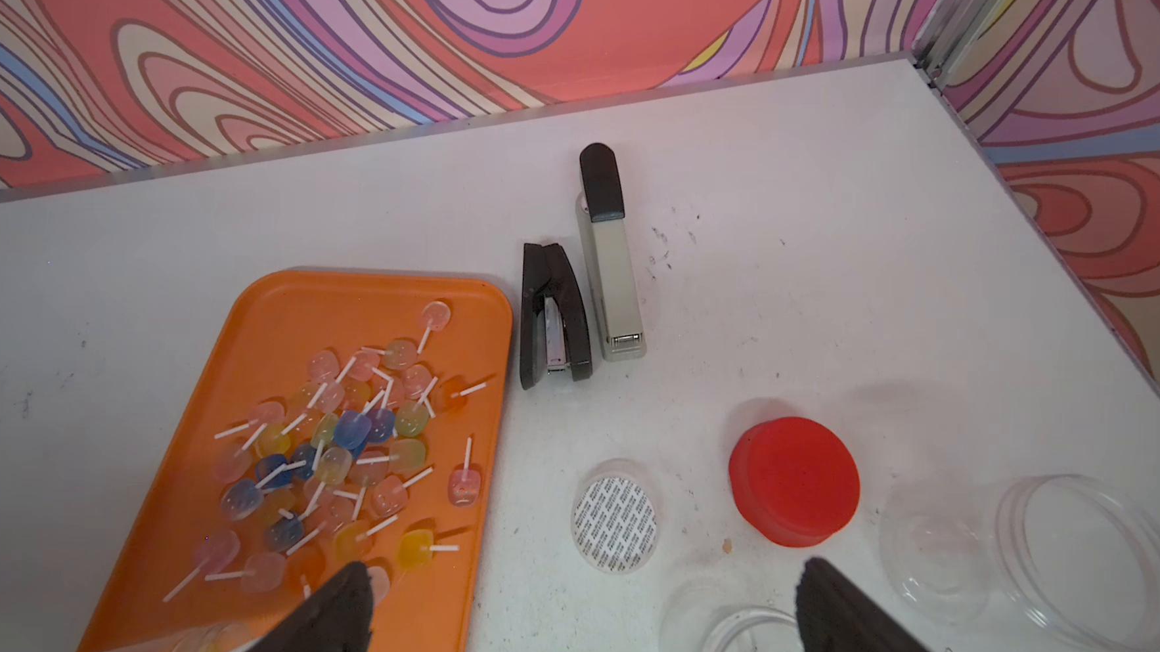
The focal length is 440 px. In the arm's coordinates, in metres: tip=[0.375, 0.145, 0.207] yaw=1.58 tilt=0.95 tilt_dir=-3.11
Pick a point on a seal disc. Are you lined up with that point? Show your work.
Seal disc: at (615, 515)
Spot straight below the gripper: (601, 585)
Error right in the picture: about 0.009 m
Error up in the picture: about 0.038 m
Picture right, in the arm's axes = (cos(yaw), sin(yaw)) = (cos(1.58), sin(1.58)) = (-0.009, 1.000)
Picture up, in the arm's axes = (-sin(yaw), cos(yaw)) = (-1.000, -0.009)
Move = error right * picture right + error up * picture up = 0.009 * (-0.009, 1.000) + 0.038 * (-1.000, -0.009) = (-0.038, 0.009) m
New position = tip + move = (0.375, 0.145) + (-0.038, 0.009) = (0.337, 0.154) m
Length of the move = sqrt((-0.038)^2 + 0.009^2) = 0.039 m
Lined up (within 0.02 m)? 0.039 >= 0.02, so no
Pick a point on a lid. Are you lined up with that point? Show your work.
Lid: at (793, 480)
Spot straight below the gripper: (601, 585)
Error right in the picture: about 0.113 m
Error up in the picture: about 0.052 m
Picture right, in the arm's axes = (cos(yaw), sin(yaw)) = (cos(1.58), sin(1.58)) = (-0.009, 1.000)
Picture up, in the arm's axes = (-sin(yaw), cos(yaw)) = (-1.000, -0.009)
Move = error right * picture right + error up * picture up = 0.113 * (-0.009, 1.000) + 0.052 * (-1.000, -0.009) = (-0.053, 0.113) m
New position = tip + move = (0.375, 0.145) + (-0.053, 0.113) = (0.322, 0.258) m
Length of the move = sqrt((-0.053)^2 + 0.113^2) = 0.125 m
Lined up (within 0.02 m)? 0.125 >= 0.02, so no
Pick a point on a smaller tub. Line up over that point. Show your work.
Smaller tub: at (730, 649)
Spot straight below the gripper: (601, 585)
Error right in the picture: about 0.074 m
Error up in the picture: about -0.029 m
Picture right, in the arm's axes = (cos(yaw), sin(yaw)) = (cos(1.58), sin(1.58)) = (-0.009, 1.000)
Picture up, in the arm's axes = (-sin(yaw), cos(yaw)) = (-1.000, -0.009)
Move = error right * picture right + error up * picture up = 0.074 * (-0.009, 1.000) + (-0.029) * (-1.000, -0.009) = (0.028, 0.074) m
New position = tip + move = (0.375, 0.145) + (0.028, 0.074) = (0.403, 0.219) m
Length of the move = sqrt(0.028^2 + 0.074^2) = 0.079 m
Already lined up (within 0.02 m)? 0.079 >= 0.02, so no
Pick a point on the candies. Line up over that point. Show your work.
Candies: at (343, 437)
Spot straight below the gripper: (601, 585)
Error right in the picture: about -0.171 m
Error up in the picture: about 0.081 m
Picture right, in the arm's axes = (cos(yaw), sin(yaw)) = (cos(1.58), sin(1.58)) = (-0.009, 1.000)
Picture up, in the arm's axes = (-sin(yaw), cos(yaw)) = (-1.000, -0.009)
Move = error right * picture right + error up * picture up = -0.171 * (-0.009, 1.000) + 0.081 * (-1.000, -0.009) = (-0.079, -0.172) m
New position = tip + move = (0.375, 0.145) + (-0.079, -0.172) = (0.296, -0.027) m
Length of the move = sqrt((-0.079)^2 + (-0.172)^2) = 0.189 m
Already lined up (within 0.02 m)? 0.189 >= 0.02, so no
